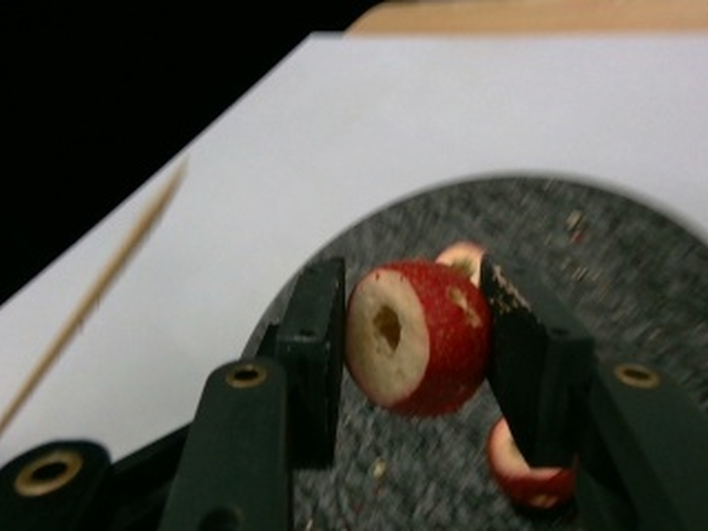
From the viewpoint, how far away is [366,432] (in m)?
0.196

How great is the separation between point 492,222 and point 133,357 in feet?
0.795

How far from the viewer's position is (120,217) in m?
0.452

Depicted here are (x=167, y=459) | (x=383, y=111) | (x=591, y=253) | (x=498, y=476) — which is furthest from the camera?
(x=383, y=111)

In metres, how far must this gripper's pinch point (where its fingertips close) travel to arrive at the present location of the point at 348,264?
0.140

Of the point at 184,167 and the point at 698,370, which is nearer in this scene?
the point at 698,370

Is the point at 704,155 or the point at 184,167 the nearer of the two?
the point at 704,155

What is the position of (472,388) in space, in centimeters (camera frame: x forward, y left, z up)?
(8.7, -2.2, -2.2)

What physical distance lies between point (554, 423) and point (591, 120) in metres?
0.239

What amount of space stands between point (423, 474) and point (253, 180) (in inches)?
11.02

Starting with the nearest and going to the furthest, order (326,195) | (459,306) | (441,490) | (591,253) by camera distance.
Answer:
1. (459,306)
2. (441,490)
3. (591,253)
4. (326,195)

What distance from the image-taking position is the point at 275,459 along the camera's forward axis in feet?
0.173

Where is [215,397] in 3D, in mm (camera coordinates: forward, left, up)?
(64, 18, -17)

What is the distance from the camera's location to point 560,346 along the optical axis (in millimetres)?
69

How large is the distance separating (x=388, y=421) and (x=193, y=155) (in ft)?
1.182

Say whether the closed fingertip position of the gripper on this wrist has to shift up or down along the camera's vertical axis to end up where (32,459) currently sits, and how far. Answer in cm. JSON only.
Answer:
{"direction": "down", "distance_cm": 1.7}

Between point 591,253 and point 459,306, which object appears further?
point 591,253

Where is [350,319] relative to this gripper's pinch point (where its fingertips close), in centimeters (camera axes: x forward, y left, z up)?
(-1.7, 1.5, -0.4)

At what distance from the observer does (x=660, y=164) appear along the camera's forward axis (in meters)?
0.220

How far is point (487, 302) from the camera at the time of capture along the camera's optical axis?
0.091m

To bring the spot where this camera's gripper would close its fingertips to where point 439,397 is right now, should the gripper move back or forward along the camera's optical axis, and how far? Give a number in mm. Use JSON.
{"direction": "back", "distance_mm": 27}

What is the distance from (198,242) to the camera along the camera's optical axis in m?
0.369

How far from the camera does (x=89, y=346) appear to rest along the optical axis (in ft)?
1.146

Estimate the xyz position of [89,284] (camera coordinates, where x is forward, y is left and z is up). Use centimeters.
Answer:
(40.0, 21.4, -1.5)

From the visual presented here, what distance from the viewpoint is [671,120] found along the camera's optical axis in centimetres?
23.4

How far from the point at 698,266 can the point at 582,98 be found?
0.151 metres

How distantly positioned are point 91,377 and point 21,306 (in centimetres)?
15.8
